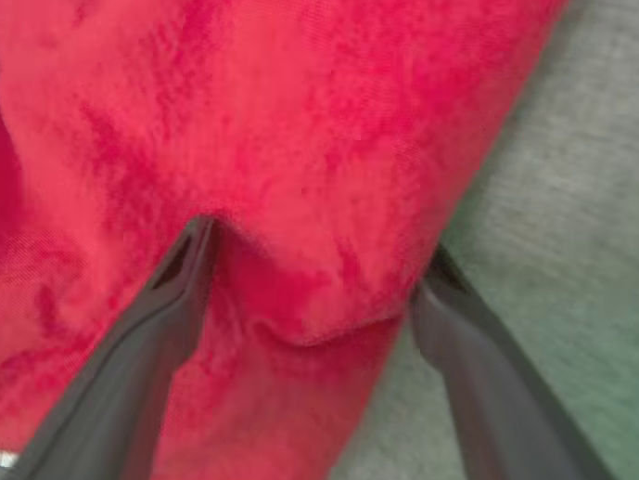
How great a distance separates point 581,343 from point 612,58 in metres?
0.049

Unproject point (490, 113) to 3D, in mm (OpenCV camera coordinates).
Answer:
(30, -22, 80)

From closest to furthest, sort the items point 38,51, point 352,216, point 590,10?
point 590,10 → point 352,216 → point 38,51

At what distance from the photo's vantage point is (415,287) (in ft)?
0.294

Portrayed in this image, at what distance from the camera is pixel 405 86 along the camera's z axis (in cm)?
8.2

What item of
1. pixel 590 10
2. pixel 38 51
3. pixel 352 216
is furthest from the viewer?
pixel 38 51

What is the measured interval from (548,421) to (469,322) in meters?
0.019

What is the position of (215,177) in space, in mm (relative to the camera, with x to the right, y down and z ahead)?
(-25, -15, 106)

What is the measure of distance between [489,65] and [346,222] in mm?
39

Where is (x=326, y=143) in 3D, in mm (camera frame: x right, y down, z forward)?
(1, -20, 92)

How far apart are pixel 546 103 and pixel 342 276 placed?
0.162ft

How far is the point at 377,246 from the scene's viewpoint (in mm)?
90

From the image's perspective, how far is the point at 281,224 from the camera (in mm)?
100

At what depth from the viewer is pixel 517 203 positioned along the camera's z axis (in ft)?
0.273

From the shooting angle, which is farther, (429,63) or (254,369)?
(254,369)

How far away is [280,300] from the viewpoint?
104mm

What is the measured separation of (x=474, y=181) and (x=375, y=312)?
0.032 m

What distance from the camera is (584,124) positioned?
2.95 inches

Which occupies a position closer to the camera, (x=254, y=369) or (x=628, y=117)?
(x=628, y=117)

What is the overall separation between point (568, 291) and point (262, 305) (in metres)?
0.063

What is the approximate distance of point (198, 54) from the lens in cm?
9.8

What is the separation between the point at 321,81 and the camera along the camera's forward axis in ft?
0.294
